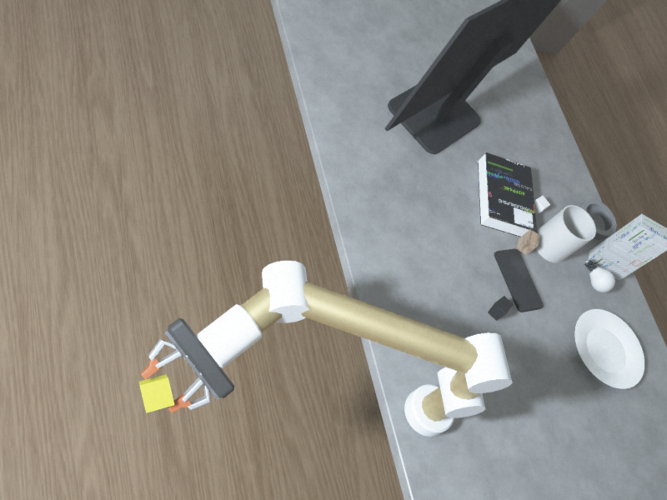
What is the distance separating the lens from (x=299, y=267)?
116.9 cm

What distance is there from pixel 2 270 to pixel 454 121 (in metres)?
1.208

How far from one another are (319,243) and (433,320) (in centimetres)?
90.2

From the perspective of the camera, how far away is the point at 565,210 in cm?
170.8

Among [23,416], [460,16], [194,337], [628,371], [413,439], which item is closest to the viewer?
[194,337]

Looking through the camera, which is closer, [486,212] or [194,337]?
[194,337]

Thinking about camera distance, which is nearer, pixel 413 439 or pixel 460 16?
pixel 413 439

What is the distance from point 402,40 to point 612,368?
93.9 cm

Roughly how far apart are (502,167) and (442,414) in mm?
680

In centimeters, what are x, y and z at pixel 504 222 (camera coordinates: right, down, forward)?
(38.4, -6.3, 169.1)

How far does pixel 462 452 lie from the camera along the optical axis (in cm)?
140.6

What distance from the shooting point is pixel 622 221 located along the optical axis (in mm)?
3014

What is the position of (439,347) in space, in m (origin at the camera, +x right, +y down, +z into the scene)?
(0.163, 0.149, 1.160)

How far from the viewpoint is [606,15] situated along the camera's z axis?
146.54 inches

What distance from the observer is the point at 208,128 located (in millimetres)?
2424

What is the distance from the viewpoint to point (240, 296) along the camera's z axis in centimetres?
218.0

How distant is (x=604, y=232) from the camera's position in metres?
1.825
